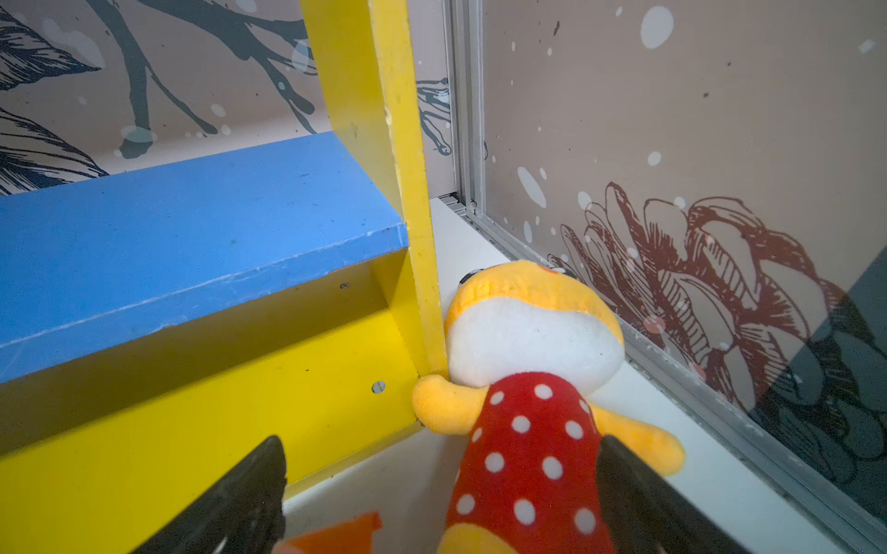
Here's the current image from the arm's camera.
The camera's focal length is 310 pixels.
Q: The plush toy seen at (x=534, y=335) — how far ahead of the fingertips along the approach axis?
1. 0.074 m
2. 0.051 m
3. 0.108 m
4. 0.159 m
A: 1
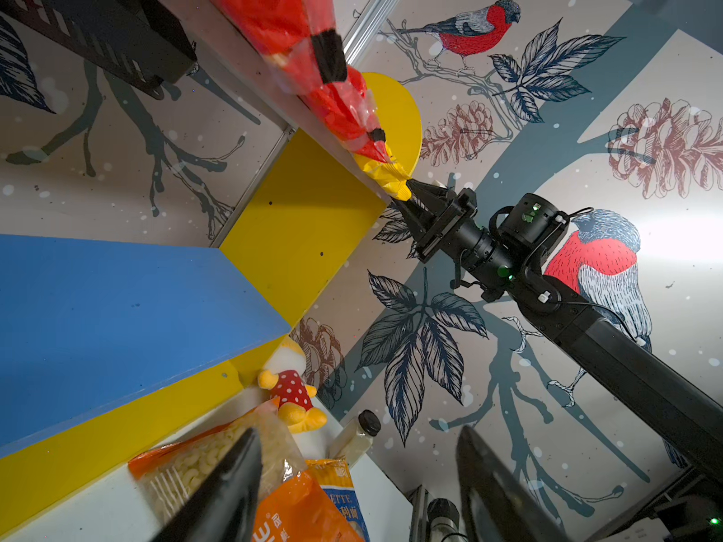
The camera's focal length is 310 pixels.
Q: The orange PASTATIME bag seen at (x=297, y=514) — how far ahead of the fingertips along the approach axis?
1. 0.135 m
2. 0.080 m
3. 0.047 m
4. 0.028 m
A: 1
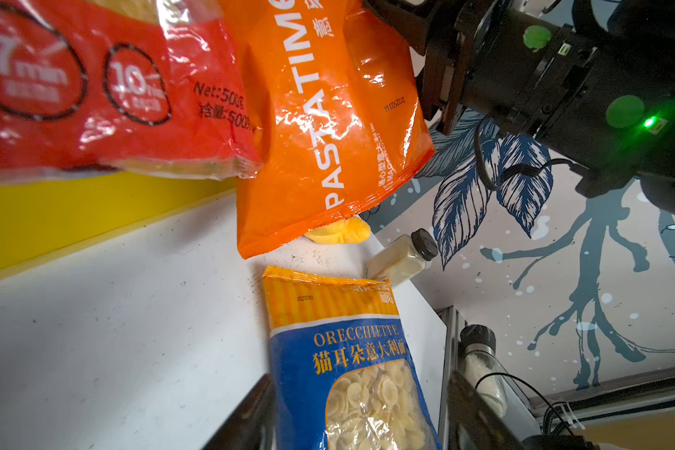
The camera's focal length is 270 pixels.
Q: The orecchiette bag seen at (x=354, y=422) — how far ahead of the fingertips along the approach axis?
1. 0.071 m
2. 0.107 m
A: 1
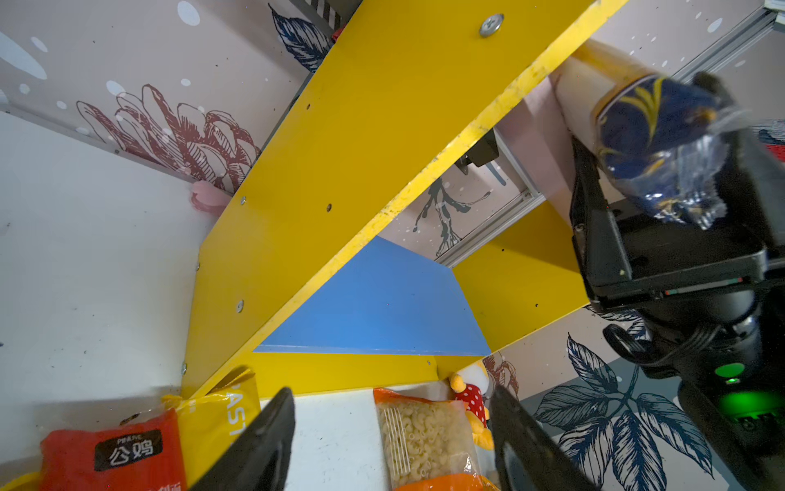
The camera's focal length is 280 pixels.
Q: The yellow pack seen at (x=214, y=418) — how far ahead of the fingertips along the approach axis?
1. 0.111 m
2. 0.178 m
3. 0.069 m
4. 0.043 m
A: 1
